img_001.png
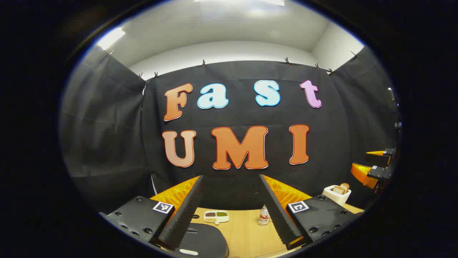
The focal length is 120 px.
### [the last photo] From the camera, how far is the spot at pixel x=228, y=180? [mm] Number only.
695

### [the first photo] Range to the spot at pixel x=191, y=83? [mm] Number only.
873

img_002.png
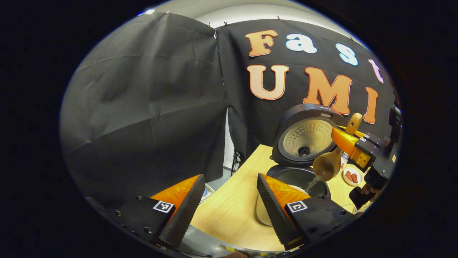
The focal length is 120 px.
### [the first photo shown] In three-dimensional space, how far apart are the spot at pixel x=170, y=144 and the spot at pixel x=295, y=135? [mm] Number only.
918

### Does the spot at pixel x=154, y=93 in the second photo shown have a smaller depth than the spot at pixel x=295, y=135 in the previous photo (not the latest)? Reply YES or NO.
YES

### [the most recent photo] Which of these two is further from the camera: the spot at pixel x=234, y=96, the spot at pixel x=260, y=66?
spot at pixel x=234, y=96

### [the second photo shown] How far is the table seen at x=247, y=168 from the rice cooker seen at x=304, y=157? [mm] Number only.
350

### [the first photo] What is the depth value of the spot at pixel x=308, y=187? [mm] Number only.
523

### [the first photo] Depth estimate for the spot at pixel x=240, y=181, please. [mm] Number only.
677

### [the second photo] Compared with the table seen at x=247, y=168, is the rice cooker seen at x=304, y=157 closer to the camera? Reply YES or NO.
YES

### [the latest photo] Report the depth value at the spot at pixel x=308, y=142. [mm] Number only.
301

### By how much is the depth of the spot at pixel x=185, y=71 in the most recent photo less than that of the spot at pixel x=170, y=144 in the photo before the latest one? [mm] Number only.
235

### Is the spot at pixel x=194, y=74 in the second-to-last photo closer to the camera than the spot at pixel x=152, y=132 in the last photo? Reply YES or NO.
NO

